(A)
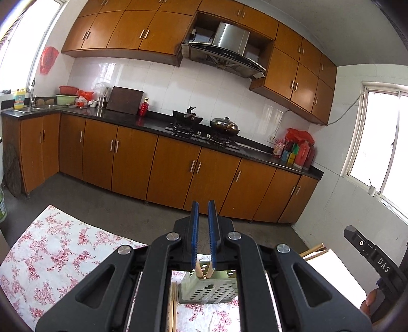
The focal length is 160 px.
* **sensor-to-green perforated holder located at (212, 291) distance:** 0.22 m.
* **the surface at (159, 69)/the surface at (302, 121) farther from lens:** The surface at (302, 121).
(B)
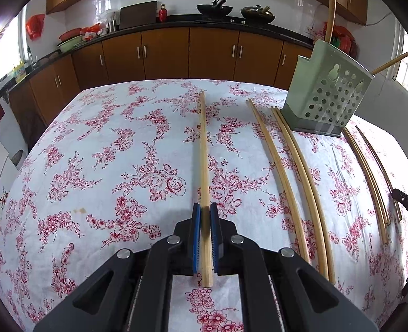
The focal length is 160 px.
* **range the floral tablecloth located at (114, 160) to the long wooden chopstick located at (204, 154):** 0.10 m.
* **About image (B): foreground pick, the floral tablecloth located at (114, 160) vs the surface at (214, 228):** The surface at (214, 228).
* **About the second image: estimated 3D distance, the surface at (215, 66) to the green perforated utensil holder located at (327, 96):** 1.21 m.
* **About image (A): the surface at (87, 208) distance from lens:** 1.08 m.
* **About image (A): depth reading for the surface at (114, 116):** 1.28 m.
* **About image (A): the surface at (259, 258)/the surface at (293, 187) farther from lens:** The surface at (293, 187).
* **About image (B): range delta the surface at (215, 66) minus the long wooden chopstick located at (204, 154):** 0.97 m.
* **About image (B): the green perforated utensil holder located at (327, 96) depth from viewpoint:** 0.16 m.
